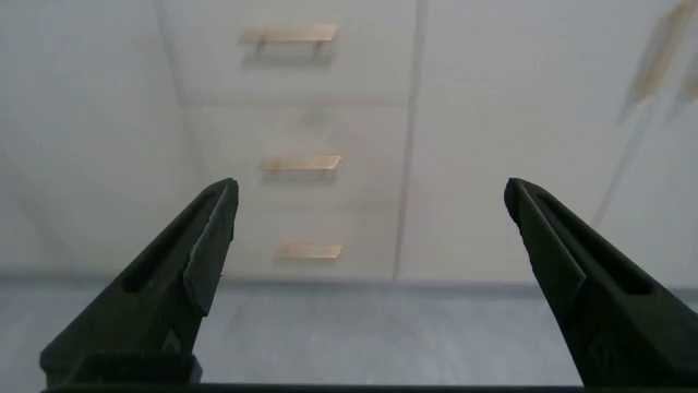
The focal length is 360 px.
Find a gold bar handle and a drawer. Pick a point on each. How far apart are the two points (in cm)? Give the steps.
Gold bar handle: at (321, 33), depth ≈ 57.5 cm
Drawer: at (357, 66), depth ≈ 60.9 cm
Gap across the image ≈ 7.1 cm
Depth gap = 60.9 - 57.5 = 3.4 cm
Total distance = √(gap across the image² + depth gap²) = √(7.1² + 3.4²) = 7.9 cm
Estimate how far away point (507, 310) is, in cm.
91.5
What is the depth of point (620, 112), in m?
0.67
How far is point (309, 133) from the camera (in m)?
0.69
